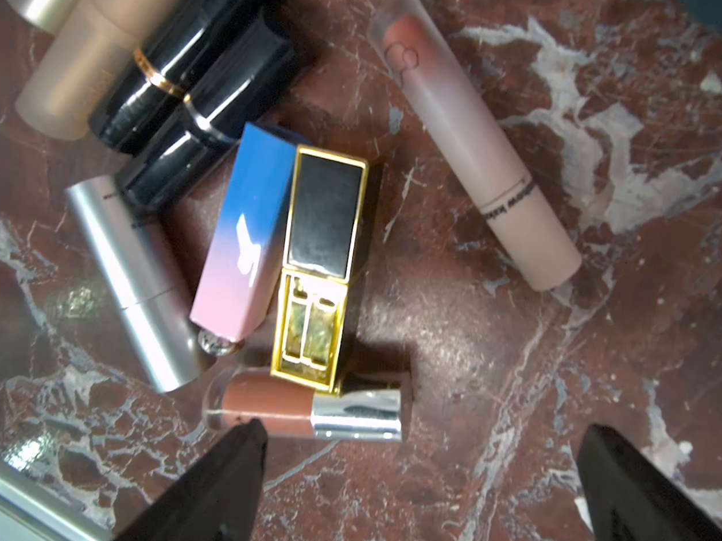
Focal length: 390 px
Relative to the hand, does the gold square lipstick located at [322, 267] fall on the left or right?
Hmm, left.
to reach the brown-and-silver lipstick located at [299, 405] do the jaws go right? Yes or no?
no
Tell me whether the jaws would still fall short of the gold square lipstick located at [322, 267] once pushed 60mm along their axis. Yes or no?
no
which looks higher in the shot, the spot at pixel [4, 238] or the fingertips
In the shot, the spot at pixel [4, 238] appears higher than the fingertips.
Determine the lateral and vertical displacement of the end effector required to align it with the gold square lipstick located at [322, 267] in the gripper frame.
The sideways and vertical offset from the gripper's axis to the gold square lipstick located at [322, 267] is 3.2cm left and 2.0cm up.
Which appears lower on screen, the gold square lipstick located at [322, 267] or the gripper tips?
The gripper tips are lower in the camera image.
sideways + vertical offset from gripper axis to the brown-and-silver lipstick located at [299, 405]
It's 4.3cm left and 2.8cm down in the gripper's frame.
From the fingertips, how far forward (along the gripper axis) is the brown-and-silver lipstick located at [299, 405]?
Around 3.2cm to go.
